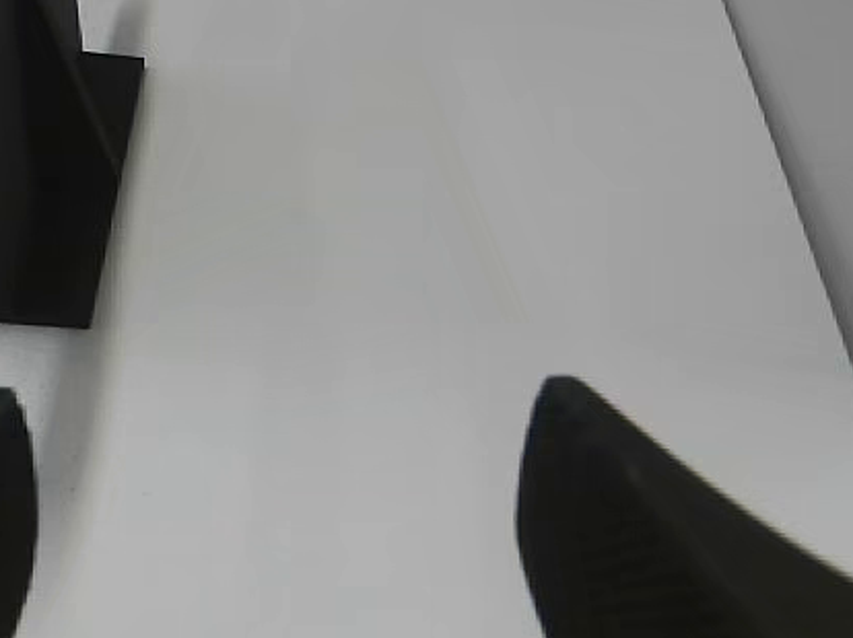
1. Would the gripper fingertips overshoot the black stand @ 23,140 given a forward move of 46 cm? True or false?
True.
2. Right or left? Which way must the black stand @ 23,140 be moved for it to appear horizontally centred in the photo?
right
